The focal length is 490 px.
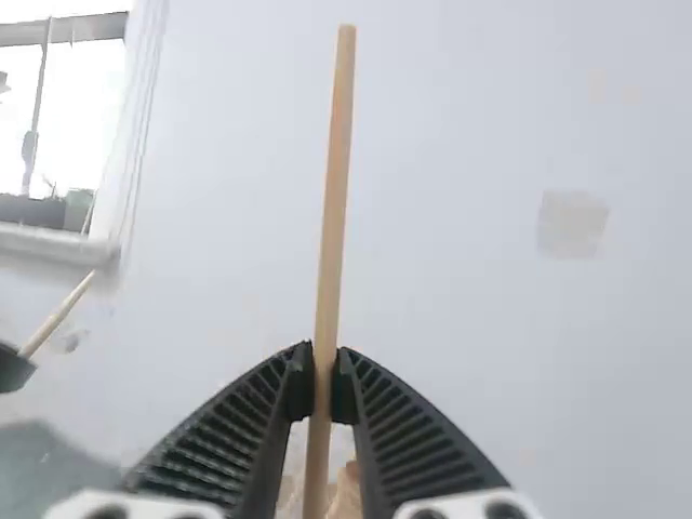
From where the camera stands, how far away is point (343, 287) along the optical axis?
21.18 inches

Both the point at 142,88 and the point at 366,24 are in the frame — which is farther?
the point at 142,88

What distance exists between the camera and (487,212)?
49.1 cm

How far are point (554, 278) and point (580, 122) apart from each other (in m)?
0.148

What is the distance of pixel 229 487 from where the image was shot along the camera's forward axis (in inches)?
3.12

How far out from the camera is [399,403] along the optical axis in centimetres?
10.1

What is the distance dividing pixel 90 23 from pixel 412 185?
58.4cm

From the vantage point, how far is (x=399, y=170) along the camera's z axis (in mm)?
525

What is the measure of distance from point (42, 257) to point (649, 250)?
2.468 feet

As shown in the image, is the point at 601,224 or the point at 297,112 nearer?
the point at 601,224

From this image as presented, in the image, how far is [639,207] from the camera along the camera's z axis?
441 mm

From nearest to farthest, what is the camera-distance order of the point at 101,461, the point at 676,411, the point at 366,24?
1. the point at 676,411
2. the point at 366,24
3. the point at 101,461

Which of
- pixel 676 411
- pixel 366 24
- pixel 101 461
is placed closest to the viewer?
pixel 676 411

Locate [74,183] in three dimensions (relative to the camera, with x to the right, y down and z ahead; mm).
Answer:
(-394, -108, 681)

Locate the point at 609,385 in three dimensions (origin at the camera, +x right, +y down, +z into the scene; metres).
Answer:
(0.226, 0.112, 0.439)

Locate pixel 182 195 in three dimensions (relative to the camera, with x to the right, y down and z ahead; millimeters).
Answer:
(-221, -83, 617)

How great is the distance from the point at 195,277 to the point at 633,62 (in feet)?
1.698

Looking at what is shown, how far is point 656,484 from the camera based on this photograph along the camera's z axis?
0.417 metres

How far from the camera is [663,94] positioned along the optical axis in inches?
16.96

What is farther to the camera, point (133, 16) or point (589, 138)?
point (133, 16)

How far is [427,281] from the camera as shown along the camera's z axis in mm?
507

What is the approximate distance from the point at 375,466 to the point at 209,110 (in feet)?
1.974

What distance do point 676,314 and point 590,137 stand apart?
0.573 ft
